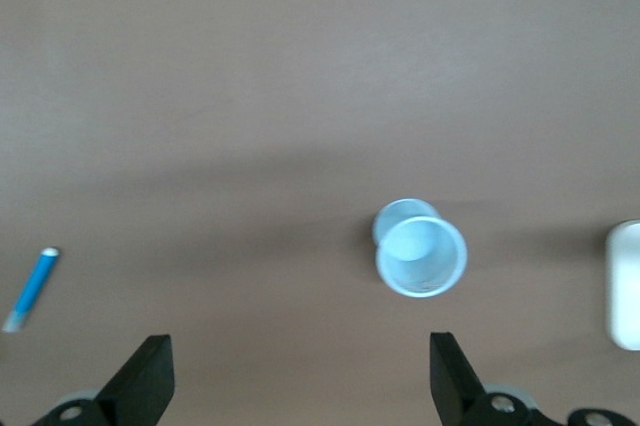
Input: Say whether the arm needs to shift left or right to align with the blue cup.
Output: Right
Input: Would the hand remain short of the blue cup following a 75 cm forward move along its axis? (yes/no)
Output: No
